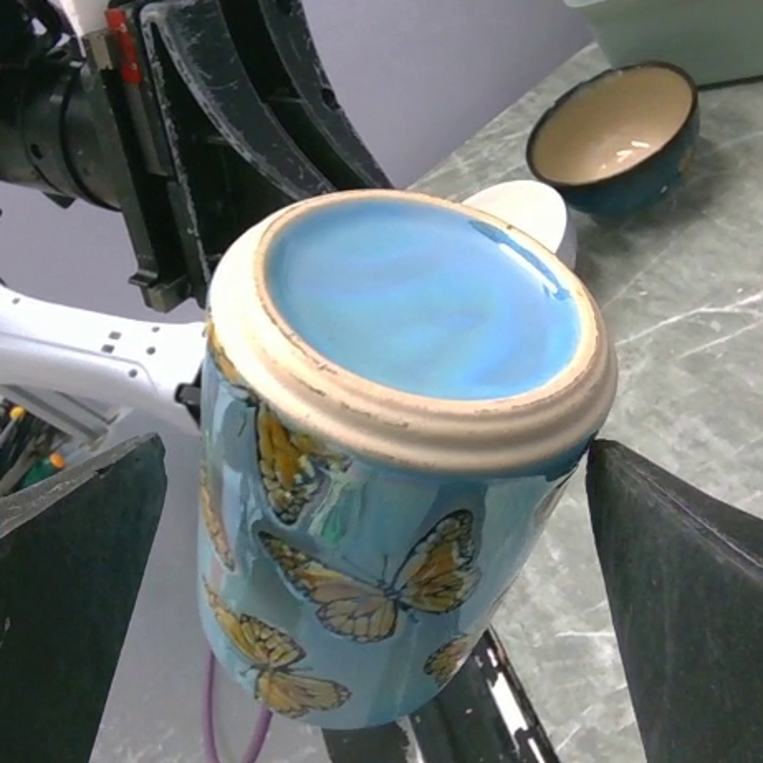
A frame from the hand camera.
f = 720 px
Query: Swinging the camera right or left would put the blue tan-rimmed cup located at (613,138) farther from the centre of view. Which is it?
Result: Left
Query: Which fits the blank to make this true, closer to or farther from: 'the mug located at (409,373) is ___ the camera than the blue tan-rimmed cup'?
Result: Closer to
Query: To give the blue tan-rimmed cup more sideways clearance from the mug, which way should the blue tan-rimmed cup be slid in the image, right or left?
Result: Right
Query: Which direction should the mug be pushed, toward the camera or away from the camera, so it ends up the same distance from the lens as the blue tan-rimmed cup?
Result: Away from the camera
